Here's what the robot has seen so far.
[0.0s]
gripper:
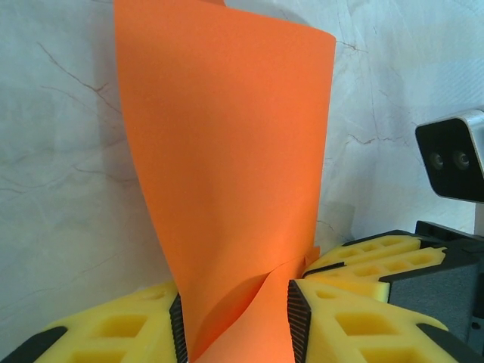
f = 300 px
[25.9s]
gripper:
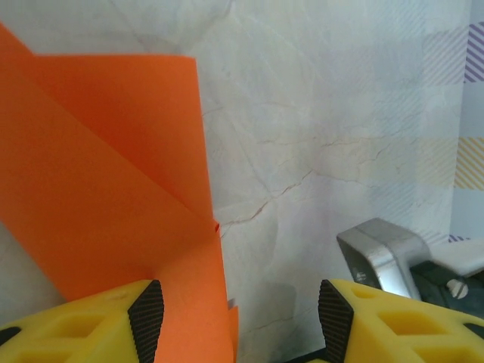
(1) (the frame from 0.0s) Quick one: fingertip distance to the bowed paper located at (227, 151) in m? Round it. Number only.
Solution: 0.05
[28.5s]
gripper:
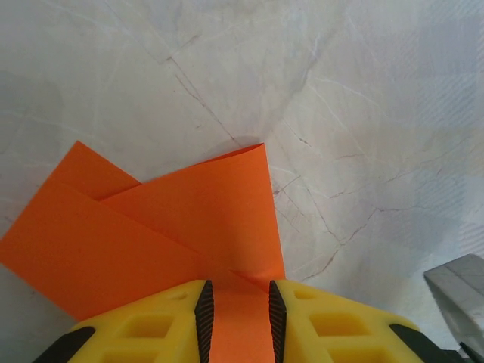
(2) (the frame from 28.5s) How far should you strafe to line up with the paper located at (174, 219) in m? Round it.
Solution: 0.02 to the left
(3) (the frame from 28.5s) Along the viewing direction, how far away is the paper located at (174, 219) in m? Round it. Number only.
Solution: 0.08
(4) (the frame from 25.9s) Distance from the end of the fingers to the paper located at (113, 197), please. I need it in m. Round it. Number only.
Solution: 0.05
